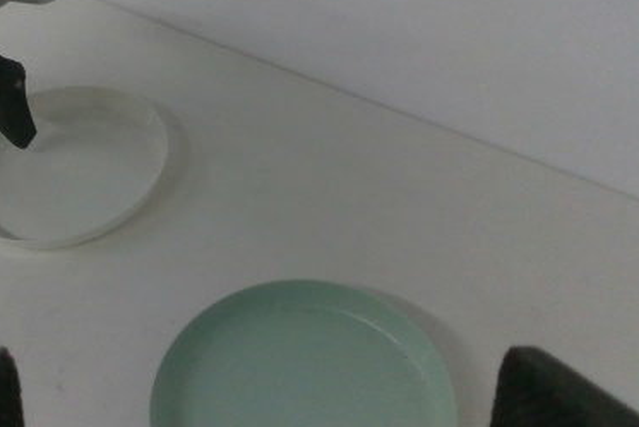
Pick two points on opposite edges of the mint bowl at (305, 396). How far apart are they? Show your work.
Physical span ≈ 18.8 cm
Edges: (153, 394), (454, 394)
Span in the image = 454 - 153 = 301 px
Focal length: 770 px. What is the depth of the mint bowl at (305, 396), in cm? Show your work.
Depth = focal length * physical span / span in the image = 770 * 18.8 / 301 = 48.1 cm
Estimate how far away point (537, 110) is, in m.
0.586
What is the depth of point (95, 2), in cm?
82.4
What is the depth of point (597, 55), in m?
0.526
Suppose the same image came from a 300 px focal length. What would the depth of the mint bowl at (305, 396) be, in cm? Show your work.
Depth = focal length * physical span / span in the image = 300 * 18.8 / 301 = 18.7 cm
